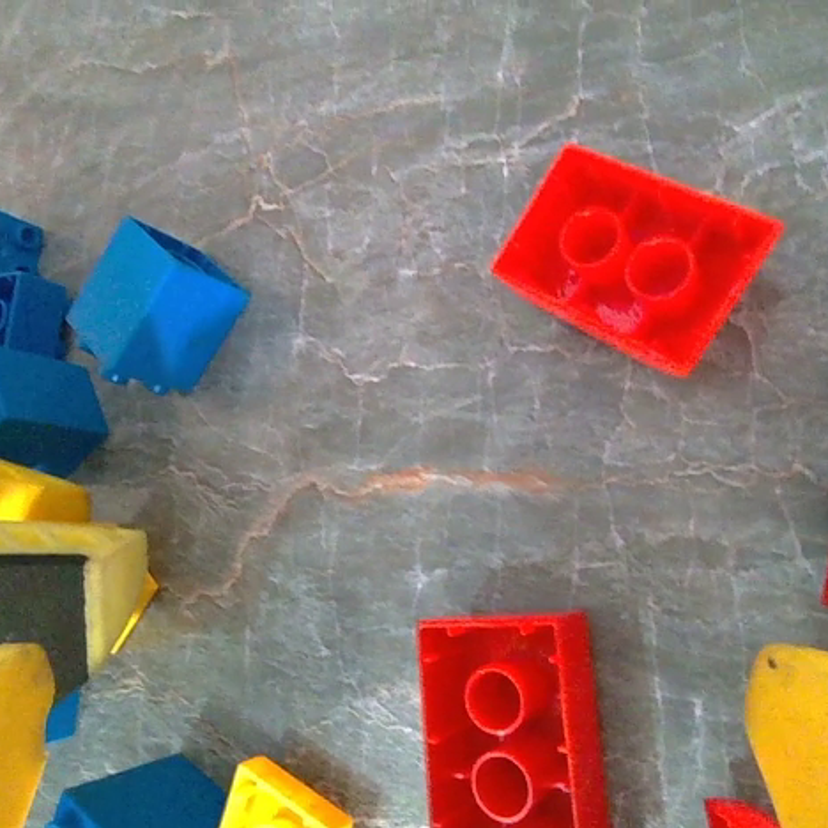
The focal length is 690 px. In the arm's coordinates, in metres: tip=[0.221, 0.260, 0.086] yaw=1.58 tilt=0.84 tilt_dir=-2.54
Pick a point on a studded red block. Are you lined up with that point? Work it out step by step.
Studded red block: at (510, 720)
Going straight down, the gripper lands at: (546, 642)
Error right in the picture: about -0.006 m
Error up in the picture: about -0.015 m
Picture right, in the arm's axes = (cos(yaw), sin(yaw)) = (cos(1.58), sin(1.58)) = (-0.009, 1.000)
Picture up, in the arm's axes = (-sin(yaw), cos(yaw)) = (-1.000, -0.009)
Move = error right * picture right + error up * picture up = -0.006 * (-0.009, 1.000) + (-0.015) * (-1.000, -0.009) = (0.015, -0.006) m
Target = tip + move = (0.221, 0.260) + (0.015, -0.006) = (0.236, 0.254) m
Length of the move = sqrt(0.015^2 + (-0.006)^2) = 0.016 m
Lined up (within 0.02 m)? 0.016 < 0.02, so yes
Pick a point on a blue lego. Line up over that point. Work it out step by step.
Blue lego: at (156, 308)
Going straight down, the gripper lands at: (546, 642)
Error right in the picture: about -0.105 m
Error up in the picture: about 0.088 m
Picture right, in the arm's axes = (cos(yaw), sin(yaw)) = (cos(1.58), sin(1.58)) = (-0.009, 1.000)
Picture up, in the arm's axes = (-sin(yaw), cos(yaw)) = (-1.000, -0.009)
Move = error right * picture right + error up * picture up = -0.105 * (-0.009, 1.000) + 0.088 * (-1.000, -0.009) = (-0.087, -0.106) m
Target = tip + move = (0.221, 0.260) + (-0.087, -0.106) = (0.134, 0.154) m
Length of the move = sqrt((-0.087)^2 + (-0.106)^2) = 0.137 m
Lined up before the move (within 0.02 m)? 0.137 >= 0.02, so no
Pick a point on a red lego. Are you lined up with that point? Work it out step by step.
Red lego: at (636, 257)
Going straight down, the gripper lands at: (546, 642)
Error right in the picture: about 0.026 m
Error up in the picture: about 0.075 m
Picture right, in the arm's axes = (cos(yaw), sin(yaw)) = (cos(1.58), sin(1.58)) = (-0.009, 1.000)
Picture up, in the arm's axes = (-sin(yaw), cos(yaw)) = (-1.000, -0.009)
Move = error right * picture right + error up * picture up = 0.026 * (-0.009, 1.000) + 0.075 * (-1.000, -0.009) = (-0.075, 0.025) m
Target = tip + move = (0.221, 0.260) + (-0.075, 0.025) = (0.146, 0.285) m
Length of the move = sqrt((-0.075)^2 + 0.025^2) = 0.079 m
Lined up (within 0.02 m)? 0.079 >= 0.02, so no
